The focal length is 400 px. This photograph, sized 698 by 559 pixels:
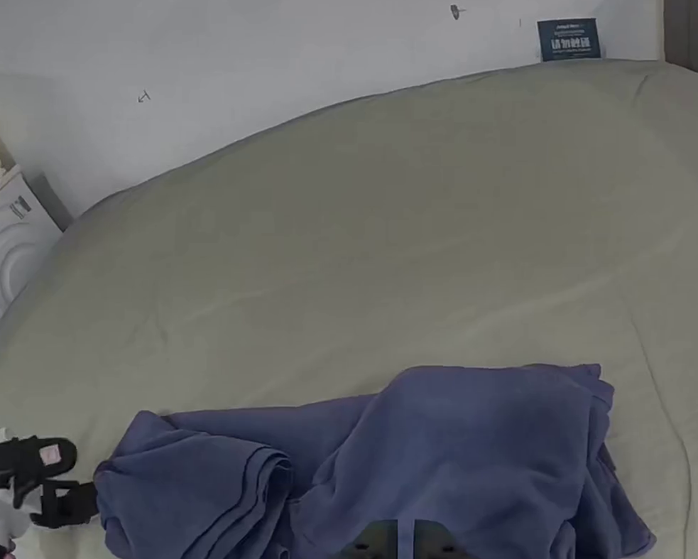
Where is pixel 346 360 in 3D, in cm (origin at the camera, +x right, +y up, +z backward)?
(-0.3, -7.3, -36.2)

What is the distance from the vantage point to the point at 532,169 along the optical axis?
50.4cm

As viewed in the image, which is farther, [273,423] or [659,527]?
[273,423]

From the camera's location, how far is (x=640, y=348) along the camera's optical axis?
0.872 feet

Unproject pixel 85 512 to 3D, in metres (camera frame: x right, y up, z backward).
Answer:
(-0.298, -0.231, -0.330)

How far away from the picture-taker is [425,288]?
15.62 inches

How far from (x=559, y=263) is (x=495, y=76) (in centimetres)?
76.4

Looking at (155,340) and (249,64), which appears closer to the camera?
(155,340)

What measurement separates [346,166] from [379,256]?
0.301 metres

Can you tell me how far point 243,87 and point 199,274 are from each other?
790 millimetres

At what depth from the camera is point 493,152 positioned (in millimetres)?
575

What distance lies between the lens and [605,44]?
0.890 metres

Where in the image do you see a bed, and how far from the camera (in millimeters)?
[466,218], 465 millimeters

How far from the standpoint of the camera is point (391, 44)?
1.016 metres

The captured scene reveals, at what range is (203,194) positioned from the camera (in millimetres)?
882

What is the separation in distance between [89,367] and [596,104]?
970mm

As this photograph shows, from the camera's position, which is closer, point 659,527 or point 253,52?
point 659,527

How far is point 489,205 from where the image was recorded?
468 mm
